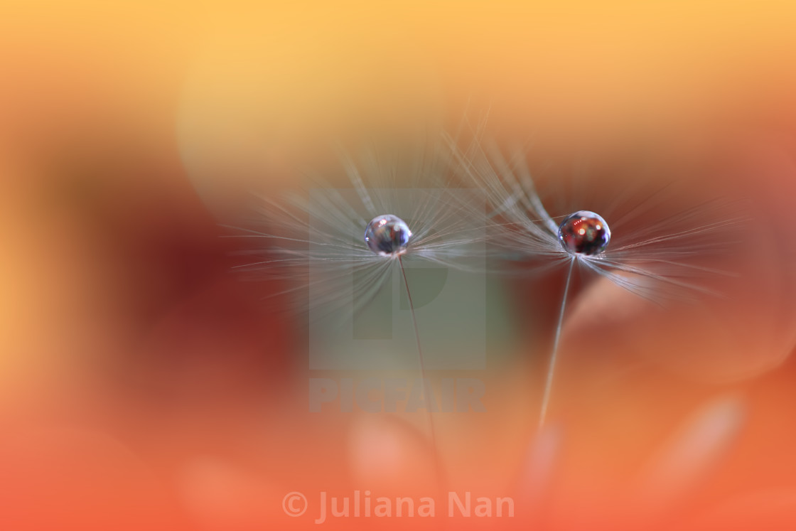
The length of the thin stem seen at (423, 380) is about 1 cm.
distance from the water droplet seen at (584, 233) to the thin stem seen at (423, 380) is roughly 1 cm
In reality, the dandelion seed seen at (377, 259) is 1 cm wide.
